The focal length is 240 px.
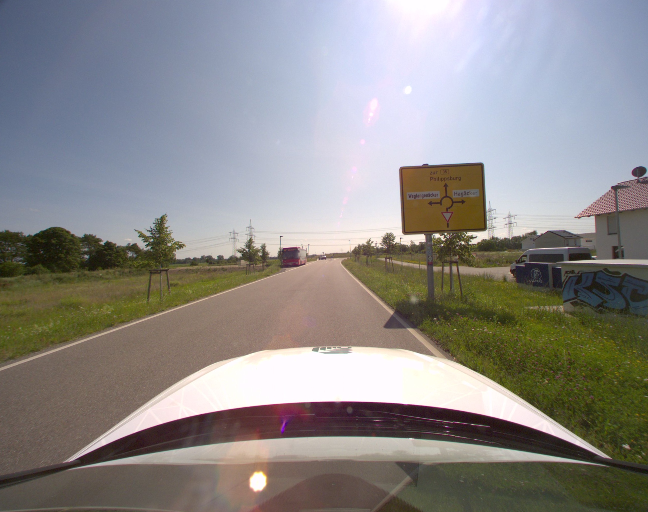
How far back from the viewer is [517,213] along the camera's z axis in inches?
319

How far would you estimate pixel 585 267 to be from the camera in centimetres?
825

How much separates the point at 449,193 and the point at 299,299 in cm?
650

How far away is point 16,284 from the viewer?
39.1m

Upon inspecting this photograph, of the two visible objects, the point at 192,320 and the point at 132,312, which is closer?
the point at 192,320

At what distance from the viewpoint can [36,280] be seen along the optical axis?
41755mm

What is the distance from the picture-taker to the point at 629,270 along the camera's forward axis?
7.06 meters

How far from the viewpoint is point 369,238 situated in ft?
124

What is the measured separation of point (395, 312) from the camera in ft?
20.9

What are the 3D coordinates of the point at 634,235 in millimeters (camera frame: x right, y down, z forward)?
(23802, -1432, 18850)

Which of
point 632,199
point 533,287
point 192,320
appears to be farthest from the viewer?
point 632,199

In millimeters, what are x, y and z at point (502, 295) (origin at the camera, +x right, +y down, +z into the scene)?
(8596, 1987, 11968)

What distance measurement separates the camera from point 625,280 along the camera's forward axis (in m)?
7.16

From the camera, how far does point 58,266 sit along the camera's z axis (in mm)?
63833

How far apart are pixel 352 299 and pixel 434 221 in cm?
371

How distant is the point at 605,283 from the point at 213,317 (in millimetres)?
11824

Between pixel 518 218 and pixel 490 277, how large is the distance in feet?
42.3

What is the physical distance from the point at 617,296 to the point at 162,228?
16849 mm

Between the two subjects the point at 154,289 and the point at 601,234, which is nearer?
the point at 601,234

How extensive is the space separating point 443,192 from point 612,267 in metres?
5.49

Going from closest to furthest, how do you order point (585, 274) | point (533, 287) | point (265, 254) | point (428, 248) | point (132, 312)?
point (132, 312) → point (585, 274) → point (428, 248) → point (533, 287) → point (265, 254)

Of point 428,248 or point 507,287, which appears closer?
point 428,248

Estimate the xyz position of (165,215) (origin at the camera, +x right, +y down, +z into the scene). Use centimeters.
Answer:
(-748, -179, 1115)
